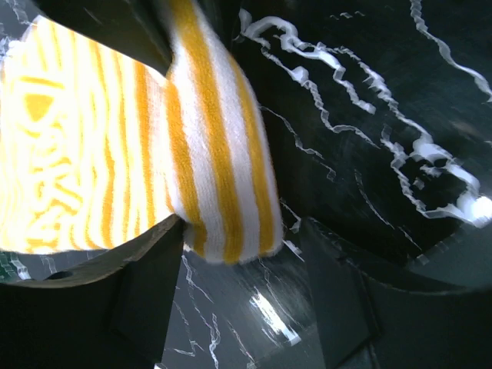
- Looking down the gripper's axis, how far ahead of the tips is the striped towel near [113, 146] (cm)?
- 6.6cm.
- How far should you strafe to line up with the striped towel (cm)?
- Left 8.7cm.
